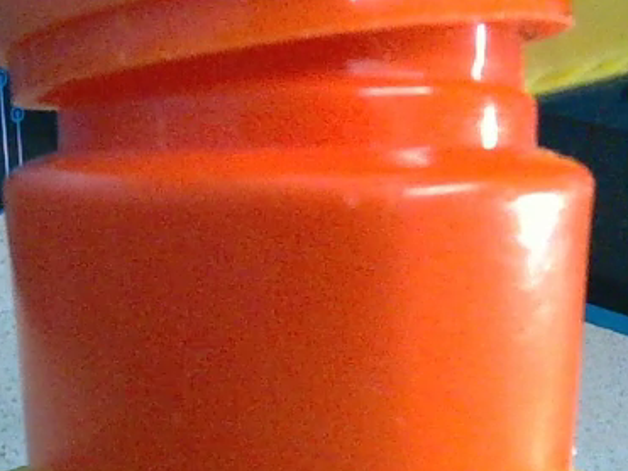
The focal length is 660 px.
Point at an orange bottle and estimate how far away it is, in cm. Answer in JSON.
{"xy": [300, 239], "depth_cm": 4.4}
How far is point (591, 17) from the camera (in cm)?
11.0
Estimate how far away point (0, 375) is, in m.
0.447
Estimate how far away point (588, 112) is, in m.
0.601
